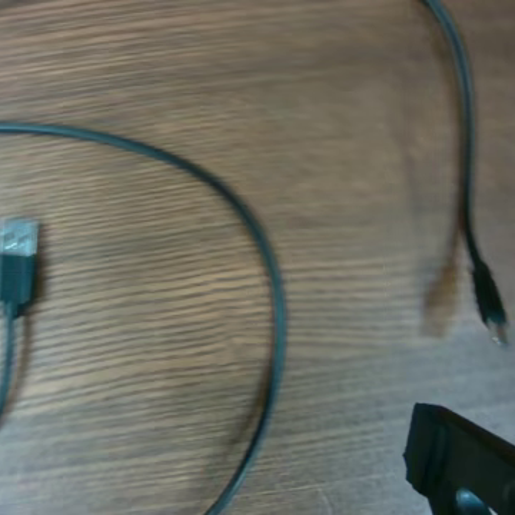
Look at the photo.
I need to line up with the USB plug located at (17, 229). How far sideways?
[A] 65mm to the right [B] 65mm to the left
B
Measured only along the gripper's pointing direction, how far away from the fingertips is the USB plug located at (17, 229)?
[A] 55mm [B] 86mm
B
